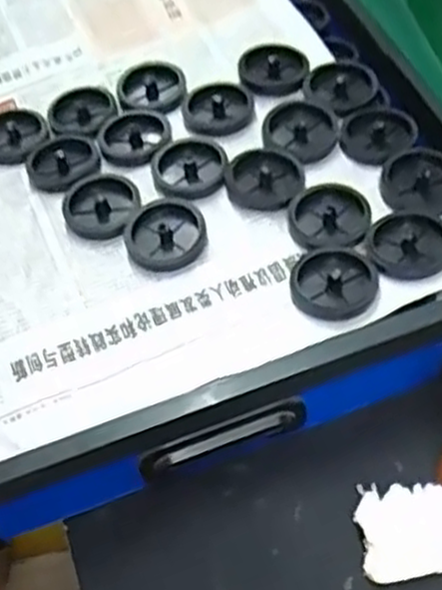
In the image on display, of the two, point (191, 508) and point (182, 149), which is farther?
point (182, 149)

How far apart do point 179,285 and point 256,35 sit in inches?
10.70

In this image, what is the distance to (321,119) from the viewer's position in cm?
59.0

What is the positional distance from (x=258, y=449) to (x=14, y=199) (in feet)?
0.90

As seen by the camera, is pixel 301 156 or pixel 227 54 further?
pixel 227 54

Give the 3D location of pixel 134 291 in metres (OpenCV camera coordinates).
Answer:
(-0.058, -0.001, 0.513)

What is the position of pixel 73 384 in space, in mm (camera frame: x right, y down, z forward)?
(-92, 56, 466)

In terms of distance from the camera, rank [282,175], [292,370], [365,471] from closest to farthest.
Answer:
[292,370], [365,471], [282,175]

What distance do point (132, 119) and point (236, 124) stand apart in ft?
0.27

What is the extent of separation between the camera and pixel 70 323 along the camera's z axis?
0.50m

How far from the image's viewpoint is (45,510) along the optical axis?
44.9 centimetres

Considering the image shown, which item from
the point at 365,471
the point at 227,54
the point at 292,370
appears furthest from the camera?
the point at 227,54

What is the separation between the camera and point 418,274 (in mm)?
488

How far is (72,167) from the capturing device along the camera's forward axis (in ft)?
1.96

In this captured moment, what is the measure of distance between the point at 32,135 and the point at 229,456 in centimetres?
31.6

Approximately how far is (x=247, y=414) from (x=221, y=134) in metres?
0.25

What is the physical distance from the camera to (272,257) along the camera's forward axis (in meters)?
0.51

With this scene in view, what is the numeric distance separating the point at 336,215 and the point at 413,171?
0.07 meters

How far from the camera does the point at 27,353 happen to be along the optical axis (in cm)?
48.3

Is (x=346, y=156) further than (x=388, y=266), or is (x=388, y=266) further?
(x=346, y=156)

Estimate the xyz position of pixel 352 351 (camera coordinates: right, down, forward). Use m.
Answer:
(0.076, 0.034, 0.440)

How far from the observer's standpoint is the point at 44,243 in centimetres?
55.7

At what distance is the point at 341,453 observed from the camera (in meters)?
0.48
